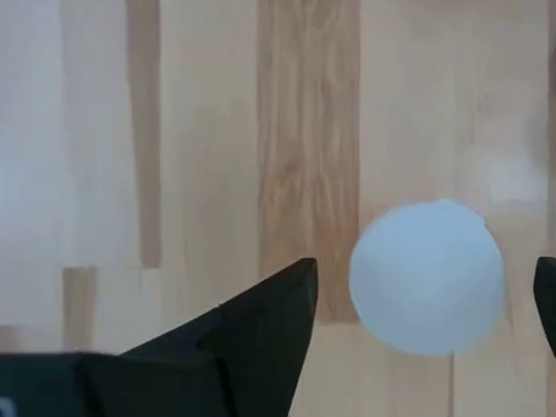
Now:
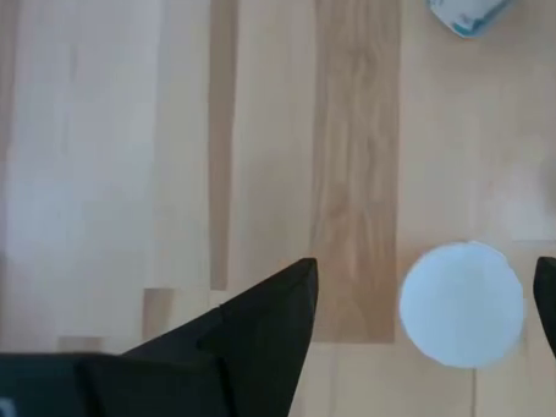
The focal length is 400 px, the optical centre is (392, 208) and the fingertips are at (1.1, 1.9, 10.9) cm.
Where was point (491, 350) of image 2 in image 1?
[469, 335]
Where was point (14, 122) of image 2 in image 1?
out of view
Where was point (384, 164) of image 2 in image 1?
[342, 111]
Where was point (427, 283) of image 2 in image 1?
[390, 250]
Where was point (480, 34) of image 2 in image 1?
out of view
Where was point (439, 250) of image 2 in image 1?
[403, 209]
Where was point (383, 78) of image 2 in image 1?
[340, 8]
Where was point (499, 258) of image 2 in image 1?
[477, 222]
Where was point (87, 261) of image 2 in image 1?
out of view
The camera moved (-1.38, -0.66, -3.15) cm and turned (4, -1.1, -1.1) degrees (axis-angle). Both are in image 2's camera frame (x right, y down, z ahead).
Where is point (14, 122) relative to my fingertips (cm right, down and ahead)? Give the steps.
In image 1: out of view, so can't triangulate
Depth by eye ≈ 21.4 cm
Right of the camera ≈ -20.6 cm
Down from the camera ≈ -4.7 cm
Offset = (right, down, depth) - fingertips = (-20.6, -4.7, 21.4) - (1.1, 1.9, 10.9) = (-21.7, -6.6, 10.5) cm
Between the fingers? no
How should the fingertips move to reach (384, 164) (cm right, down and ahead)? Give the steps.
In image 1: (342, 111)
Lens distortion: small
Without the rotation = (342, 111) rotated by (-4, 1.1, 1.1) degrees = (352, 139)
Parallax in x = 352 - 384 = -32 px
Pixels from centre = 352 - 392 = -40 px
Depth = (focal length × move right - pixels from centre × move ahead) / parallax = (400 × (-1.38) - (-40) × (-3.15)) / (-32) = (-552 - 126) / (-32) = -678 / (-32) = 21.2 cm
Right of the camera = (x - centre x) × depth / focal length = (384 - 392) × 21.2 / 400 = -0.4 cm
Down from the camera = (y - centre y) × depth / focal length = (164 - 208) × 21.2 / 400 = -2.3 cm
Offset = (right, down, depth) - fingertips = (-0.4, -2.3, 21.2) - (1.1, 1.9, 10.9) = (-1.5, -4.2, 10.3) cm
Between the fingers? no
